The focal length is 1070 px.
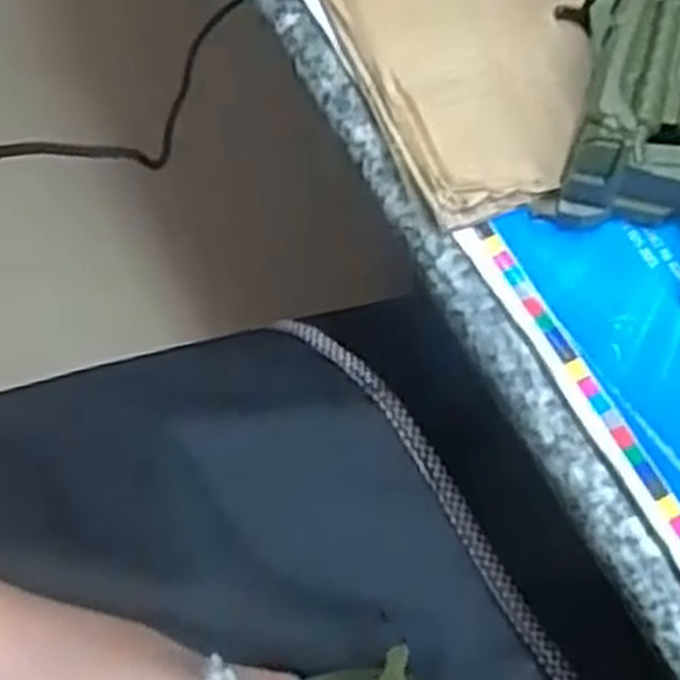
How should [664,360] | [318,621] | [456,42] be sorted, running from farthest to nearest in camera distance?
[318,621]
[456,42]
[664,360]

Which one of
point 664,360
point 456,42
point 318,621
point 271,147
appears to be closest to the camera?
point 664,360

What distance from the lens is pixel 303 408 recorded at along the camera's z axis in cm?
39.8

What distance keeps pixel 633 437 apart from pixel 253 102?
30.84 inches

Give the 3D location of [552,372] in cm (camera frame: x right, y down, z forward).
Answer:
(5.3, 0.8, 26.6)

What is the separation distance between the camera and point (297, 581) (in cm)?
36.5

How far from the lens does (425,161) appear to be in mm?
280

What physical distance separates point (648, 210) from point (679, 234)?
0.01m

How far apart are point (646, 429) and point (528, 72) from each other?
102 millimetres

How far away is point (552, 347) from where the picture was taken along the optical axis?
10.55 inches

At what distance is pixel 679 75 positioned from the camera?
25.8cm

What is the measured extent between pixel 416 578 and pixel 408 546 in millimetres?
11

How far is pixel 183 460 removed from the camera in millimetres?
376

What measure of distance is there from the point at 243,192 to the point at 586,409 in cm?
80.0

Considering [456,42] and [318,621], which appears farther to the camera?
[318,621]

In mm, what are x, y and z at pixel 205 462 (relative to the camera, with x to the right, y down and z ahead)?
(-46, 42, 377)

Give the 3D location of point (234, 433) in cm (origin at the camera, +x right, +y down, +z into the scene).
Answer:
(-3.7, 3.3, 38.6)

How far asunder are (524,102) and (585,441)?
0.09 metres

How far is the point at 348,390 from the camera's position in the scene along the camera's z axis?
40.7 centimetres

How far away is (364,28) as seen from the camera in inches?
11.67

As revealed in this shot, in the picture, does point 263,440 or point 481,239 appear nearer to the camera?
point 481,239

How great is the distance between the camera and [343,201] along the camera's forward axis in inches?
40.38

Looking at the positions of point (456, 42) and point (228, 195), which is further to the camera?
point (228, 195)
